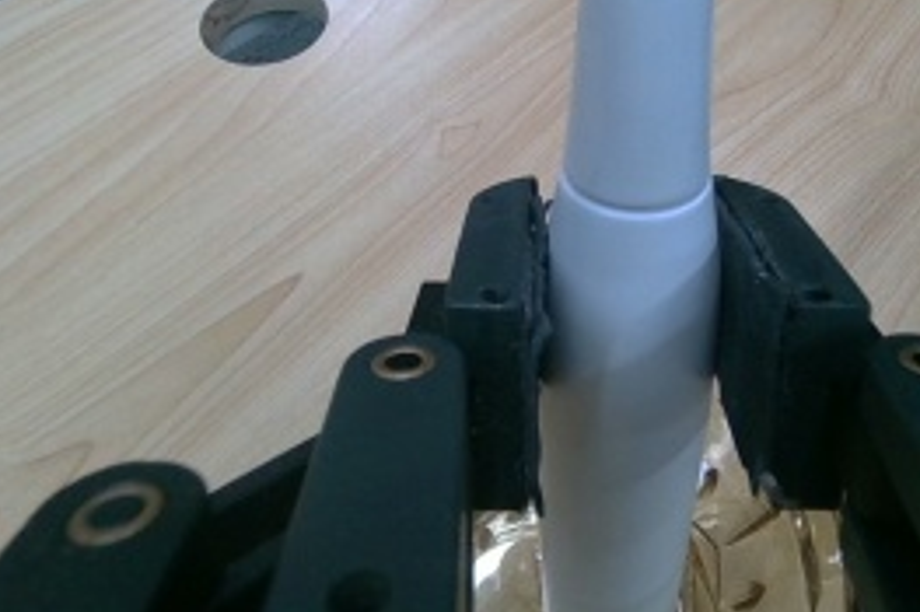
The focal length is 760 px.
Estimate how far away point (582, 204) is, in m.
0.087
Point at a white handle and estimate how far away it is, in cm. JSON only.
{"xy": [641, 288], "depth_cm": 8.8}
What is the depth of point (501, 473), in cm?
7.9
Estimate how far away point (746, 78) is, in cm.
29.8
